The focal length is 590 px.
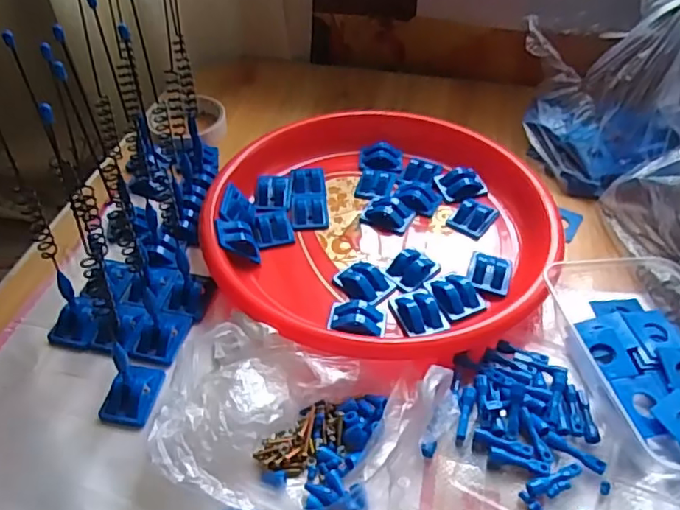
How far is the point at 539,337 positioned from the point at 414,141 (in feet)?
0.818

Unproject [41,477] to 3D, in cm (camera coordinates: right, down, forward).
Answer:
(-19.1, 14.3, 36.8)

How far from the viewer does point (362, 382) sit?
411 mm

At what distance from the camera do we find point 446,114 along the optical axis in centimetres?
69.0

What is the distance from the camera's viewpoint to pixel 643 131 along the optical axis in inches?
21.46

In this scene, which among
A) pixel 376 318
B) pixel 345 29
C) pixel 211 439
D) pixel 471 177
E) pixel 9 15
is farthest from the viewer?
pixel 9 15

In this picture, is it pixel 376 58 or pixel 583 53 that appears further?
pixel 376 58

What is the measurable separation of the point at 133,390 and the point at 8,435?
0.087 meters

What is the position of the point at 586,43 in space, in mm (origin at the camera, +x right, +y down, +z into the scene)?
(255, -220, 625)

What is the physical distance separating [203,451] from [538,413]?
0.728 ft

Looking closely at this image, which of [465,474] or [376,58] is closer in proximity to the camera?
[465,474]

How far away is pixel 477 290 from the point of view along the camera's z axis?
1.579 feet

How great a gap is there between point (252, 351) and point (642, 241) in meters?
0.347

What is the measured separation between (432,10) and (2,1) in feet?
2.131

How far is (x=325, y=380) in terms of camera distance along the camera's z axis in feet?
1.296

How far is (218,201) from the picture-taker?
0.521 meters

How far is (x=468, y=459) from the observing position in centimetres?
38.9

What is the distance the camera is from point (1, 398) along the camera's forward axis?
15.94 inches

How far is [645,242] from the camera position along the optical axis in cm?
51.8

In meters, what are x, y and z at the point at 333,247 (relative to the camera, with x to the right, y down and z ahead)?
(-0.006, -0.006, 0.522)

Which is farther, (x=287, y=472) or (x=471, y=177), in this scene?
(x=471, y=177)

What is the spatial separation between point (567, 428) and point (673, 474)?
0.068m

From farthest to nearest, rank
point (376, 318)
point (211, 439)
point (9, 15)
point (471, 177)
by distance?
point (9, 15) → point (471, 177) → point (376, 318) → point (211, 439)
